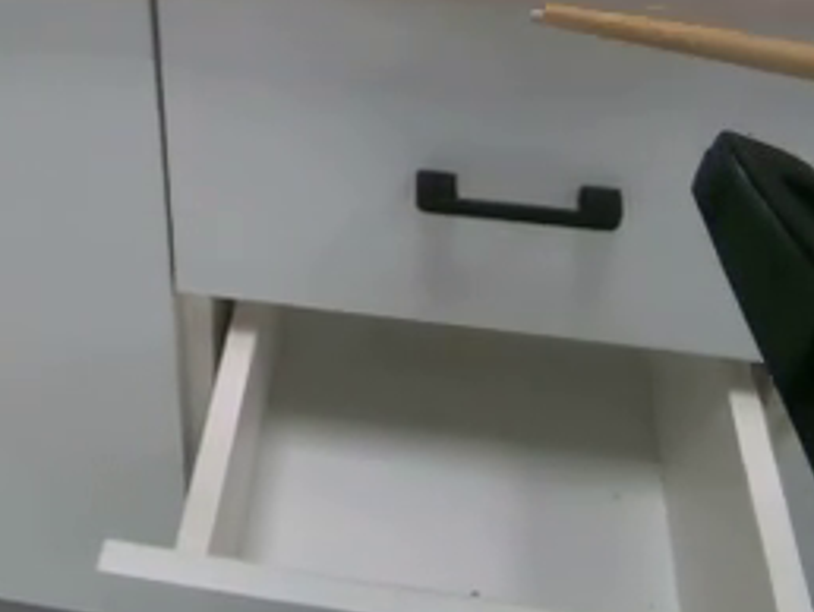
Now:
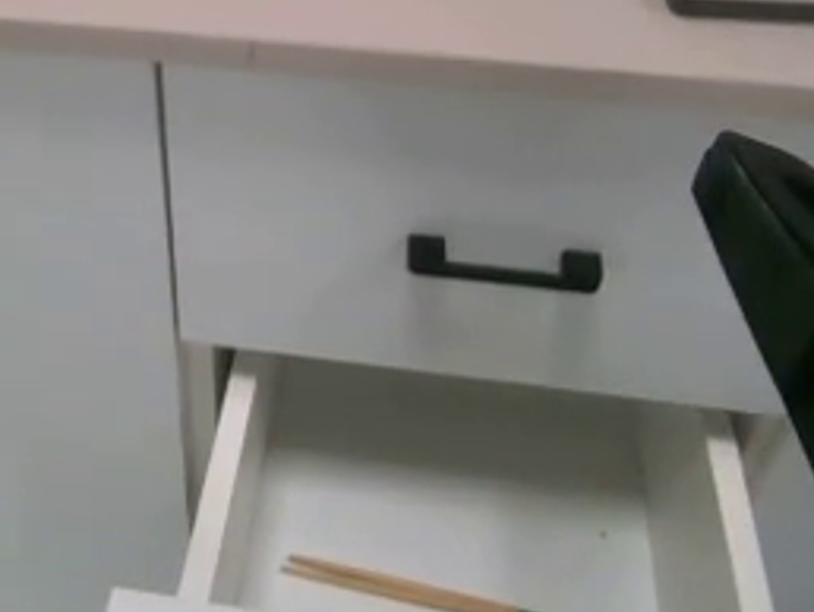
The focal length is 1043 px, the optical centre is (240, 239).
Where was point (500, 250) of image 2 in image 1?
[514, 186]
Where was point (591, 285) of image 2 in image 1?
[611, 223]
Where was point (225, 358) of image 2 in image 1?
[224, 310]
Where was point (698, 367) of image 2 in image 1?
[719, 316]
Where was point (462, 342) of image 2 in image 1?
[473, 288]
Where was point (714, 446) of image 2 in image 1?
[736, 399]
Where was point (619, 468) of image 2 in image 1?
[634, 429]
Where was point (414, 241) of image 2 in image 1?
[423, 177]
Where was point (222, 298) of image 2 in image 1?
[222, 244]
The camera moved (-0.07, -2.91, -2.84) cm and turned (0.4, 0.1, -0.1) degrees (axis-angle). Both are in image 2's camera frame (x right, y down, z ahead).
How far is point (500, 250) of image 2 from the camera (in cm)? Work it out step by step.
In image 1: (514, 186)
Lens distortion: small
Without the rotation = (514, 186) rotated by (-0.4, -0.1, 0.1) degrees = (512, 194)
Disparity in y = 194 − 250 = -56 px
Pixels from centre = 194 − 239 = -45 px
Depth = (focal length × move down − pixels from centre × move ahead) / disparity = (1043 × (-2.91) − (-45) × (-2.84)) / (-56) = (-3035.13 − 127.8) / (-56) = -3162.93 / (-56) = 56.5 cm
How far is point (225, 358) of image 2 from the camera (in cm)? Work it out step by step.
In image 1: (224, 310)
Lens distortion: small
Without the rotation = (224, 310) rotated by (-0.4, -0.1, 0.1) degrees = (222, 317)
Disparity in y = 317 − 358 = -41 px
Pixels from centre = 317 − 239 = 78 px
Depth = (focal length × move down − pixels from centre × move ahead) / disparity = (1043 × (-2.91) − 78 × (-2.84)) / (-41) = (-3035.13 − (-221.52)) / (-41) = -2813.61 / (-41) = 68.6 cm
